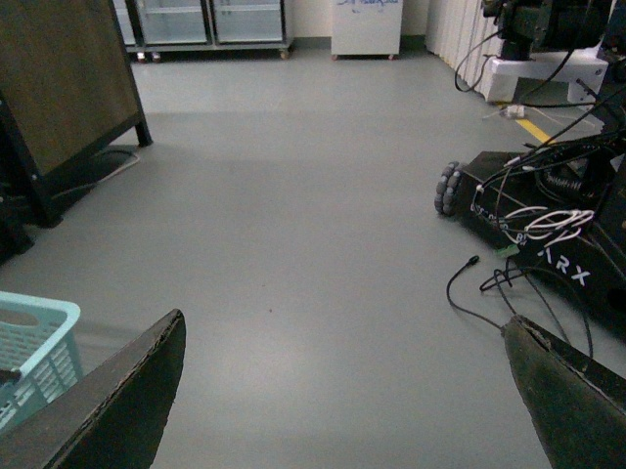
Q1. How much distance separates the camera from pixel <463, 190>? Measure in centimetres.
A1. 102.4

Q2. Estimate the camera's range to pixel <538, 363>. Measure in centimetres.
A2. 8.6

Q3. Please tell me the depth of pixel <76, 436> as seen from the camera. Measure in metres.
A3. 0.061

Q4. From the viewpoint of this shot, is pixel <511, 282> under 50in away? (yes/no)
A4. Yes

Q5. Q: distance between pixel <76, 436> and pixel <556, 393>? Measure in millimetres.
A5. 91

